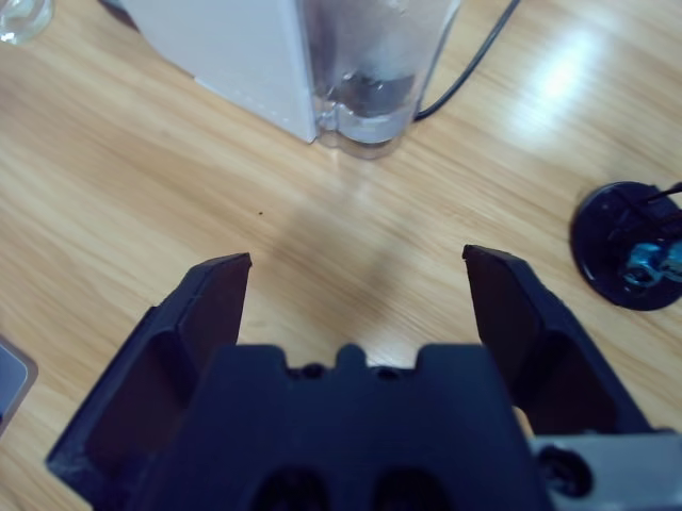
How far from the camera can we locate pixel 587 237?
260 mm

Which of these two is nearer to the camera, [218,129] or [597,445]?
[597,445]

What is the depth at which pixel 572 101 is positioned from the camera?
0.289 metres

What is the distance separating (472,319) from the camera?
0.834 ft

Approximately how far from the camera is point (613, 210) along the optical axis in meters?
0.262

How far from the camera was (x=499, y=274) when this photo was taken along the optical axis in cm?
9.7

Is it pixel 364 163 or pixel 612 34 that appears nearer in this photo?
pixel 364 163

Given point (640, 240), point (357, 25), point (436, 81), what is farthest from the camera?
point (436, 81)

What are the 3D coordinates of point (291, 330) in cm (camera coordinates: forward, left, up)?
(25.0, 4.6, -4.7)

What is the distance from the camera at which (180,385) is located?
79mm

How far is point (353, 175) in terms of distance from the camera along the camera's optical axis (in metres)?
0.273

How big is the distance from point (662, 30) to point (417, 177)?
31.8cm

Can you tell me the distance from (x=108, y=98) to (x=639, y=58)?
1.670ft

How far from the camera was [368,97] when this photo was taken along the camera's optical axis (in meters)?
0.204

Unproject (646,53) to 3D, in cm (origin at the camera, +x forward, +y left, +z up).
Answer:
(29.9, -29.6, 21.7)

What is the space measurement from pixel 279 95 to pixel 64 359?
26.2cm

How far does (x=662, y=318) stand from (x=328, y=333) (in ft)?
0.908

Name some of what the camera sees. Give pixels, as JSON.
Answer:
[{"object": "cable", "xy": [473, 66]}]
